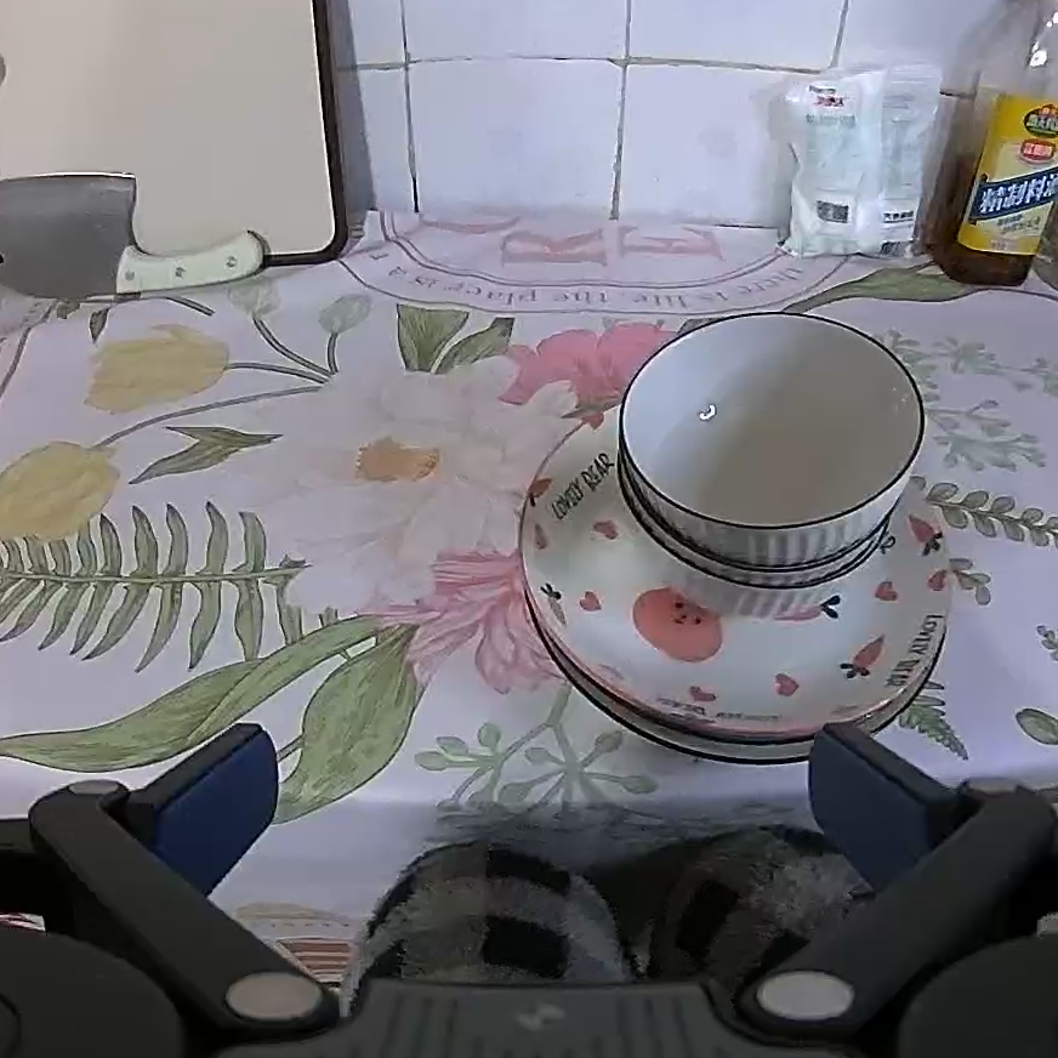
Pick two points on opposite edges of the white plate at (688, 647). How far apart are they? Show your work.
Real size: about 18.9 cm
Edge pixels: (520, 548), (943, 637)
Size in pixels = sqrt((943 - 520)^2 + (637 - 548)^2) = 432 px
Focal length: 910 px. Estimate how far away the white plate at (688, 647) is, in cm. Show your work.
Distance = focal length * real size / size in pixels = 910 * 18.9 / 432 = 39.8 cm
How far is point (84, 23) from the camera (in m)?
0.48
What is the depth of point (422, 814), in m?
0.38
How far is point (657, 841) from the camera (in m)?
0.40
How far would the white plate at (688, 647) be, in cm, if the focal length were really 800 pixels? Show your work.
Distance = focal length * real size / size in pixels = 800 * 18.9 / 432 = 35.0 cm
